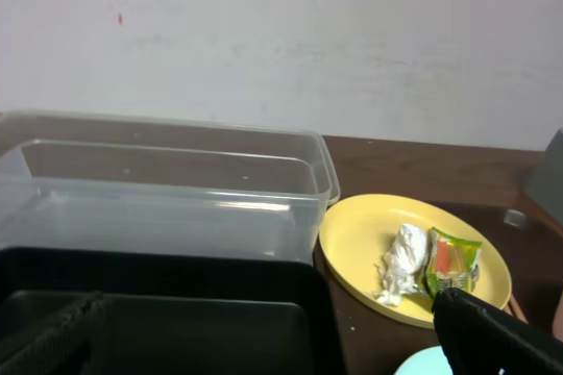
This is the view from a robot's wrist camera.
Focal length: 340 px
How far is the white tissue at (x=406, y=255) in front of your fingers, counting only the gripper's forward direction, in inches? 7.5 in
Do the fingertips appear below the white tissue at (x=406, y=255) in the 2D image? yes
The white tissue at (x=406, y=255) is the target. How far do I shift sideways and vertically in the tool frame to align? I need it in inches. right by 5.0 in, down by 5.0 in
